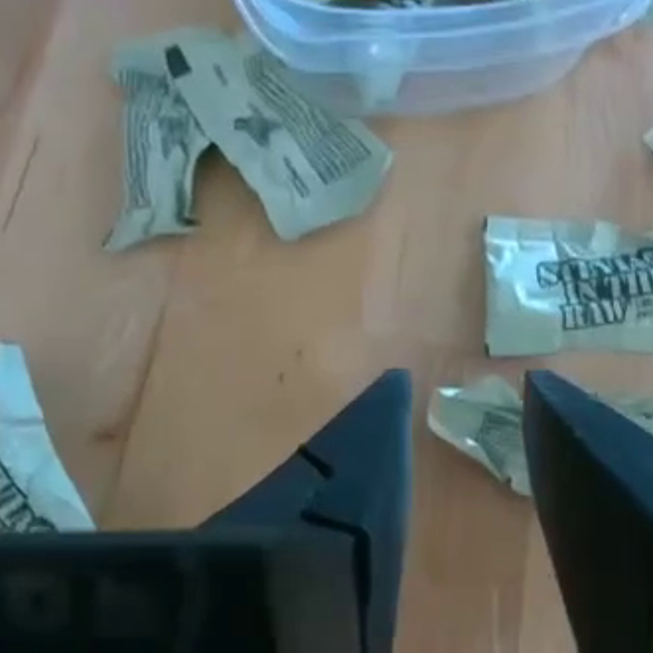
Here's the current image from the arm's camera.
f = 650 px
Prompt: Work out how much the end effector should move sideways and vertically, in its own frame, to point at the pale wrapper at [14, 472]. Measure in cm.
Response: left by 9.0, down by 2.1

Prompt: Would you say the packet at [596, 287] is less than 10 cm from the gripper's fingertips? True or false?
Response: true

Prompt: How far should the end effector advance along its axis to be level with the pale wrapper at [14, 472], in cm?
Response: 0.9

